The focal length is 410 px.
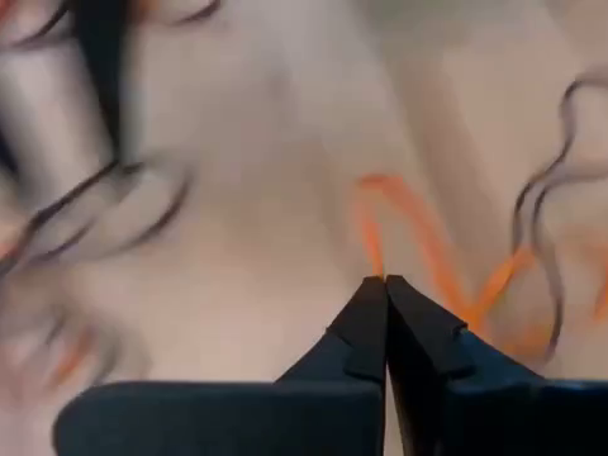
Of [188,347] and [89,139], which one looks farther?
[89,139]

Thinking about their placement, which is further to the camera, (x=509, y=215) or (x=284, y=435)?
(x=509, y=215)

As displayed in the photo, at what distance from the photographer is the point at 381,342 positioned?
70 mm

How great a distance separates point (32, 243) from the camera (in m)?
0.199

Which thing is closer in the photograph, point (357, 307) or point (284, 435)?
point (284, 435)

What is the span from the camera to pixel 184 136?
0.203m

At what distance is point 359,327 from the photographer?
75 mm

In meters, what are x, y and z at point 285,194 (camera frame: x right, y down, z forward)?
(-0.008, -0.015, 0.185)

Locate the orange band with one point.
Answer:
(373, 247)

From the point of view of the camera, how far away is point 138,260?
18.8 cm

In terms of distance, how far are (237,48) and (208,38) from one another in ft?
0.058

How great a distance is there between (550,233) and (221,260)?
5.48 inches

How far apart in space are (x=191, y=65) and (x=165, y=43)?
0.022 m

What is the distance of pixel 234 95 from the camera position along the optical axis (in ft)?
0.675

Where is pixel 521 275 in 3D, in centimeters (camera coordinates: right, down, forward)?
(8.8, 1.9, 15.7)

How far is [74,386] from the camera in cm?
17.5

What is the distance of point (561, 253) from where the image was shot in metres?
0.157

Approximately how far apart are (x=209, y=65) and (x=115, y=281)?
11.4 centimetres
